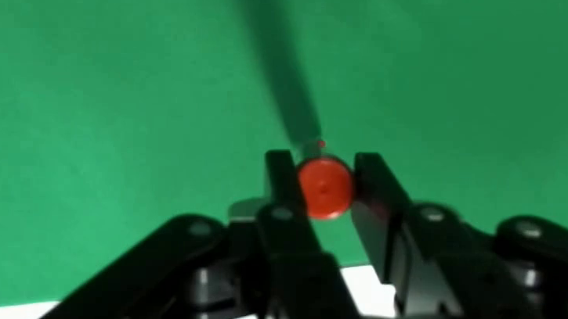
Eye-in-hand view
the spot at (47,24) vs the spot at (488,165) farther ... spot at (488,165)
nearer the camera, the spot at (204,12) or the spot at (447,142) ... spot at (204,12)
the spot at (320,318) distance from lens (centimeters) ... 9.0
the spot at (486,42) depth from viewpoint (centimeters) ... 29.1
lens-to-spot at (283,277) distance (centimeters) ... 10.0
